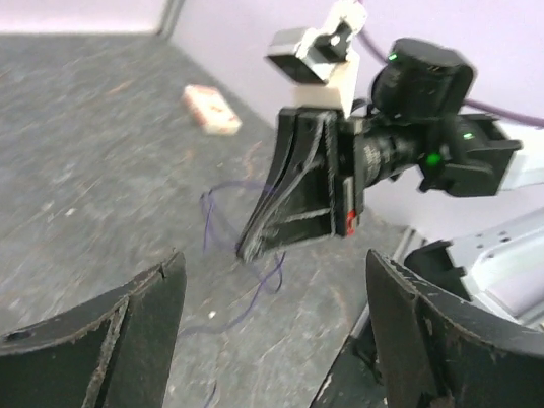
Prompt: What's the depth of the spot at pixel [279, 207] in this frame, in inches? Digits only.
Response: 12.1

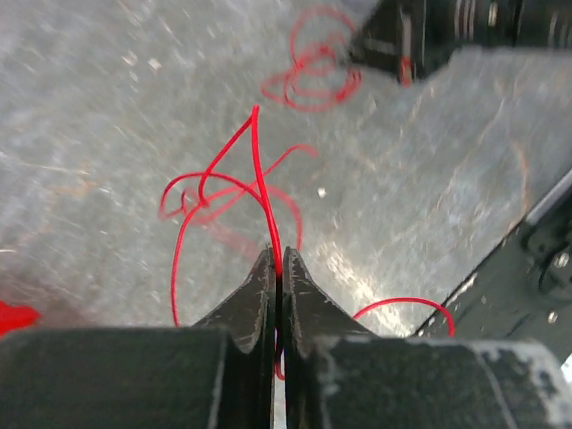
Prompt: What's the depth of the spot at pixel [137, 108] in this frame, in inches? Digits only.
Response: 14.5

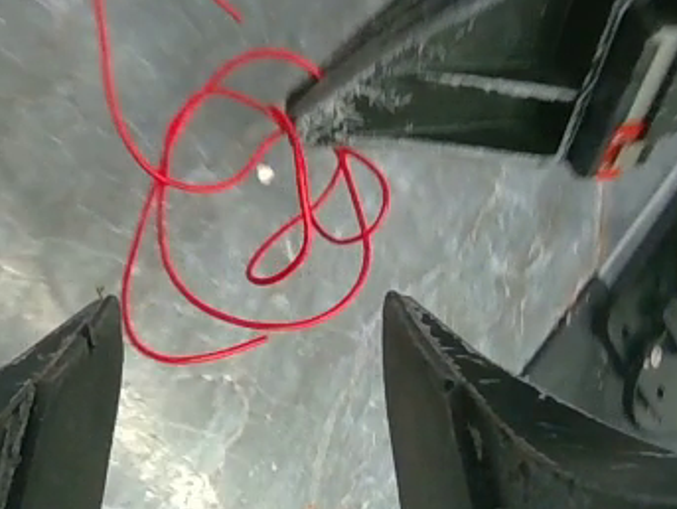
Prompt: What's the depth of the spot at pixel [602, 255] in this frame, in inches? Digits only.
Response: 16.5

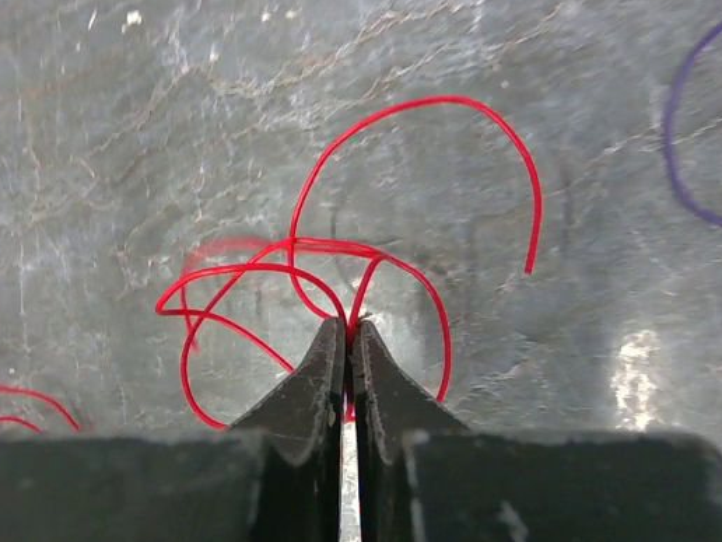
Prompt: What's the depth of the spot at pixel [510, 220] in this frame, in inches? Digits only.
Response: 6.6

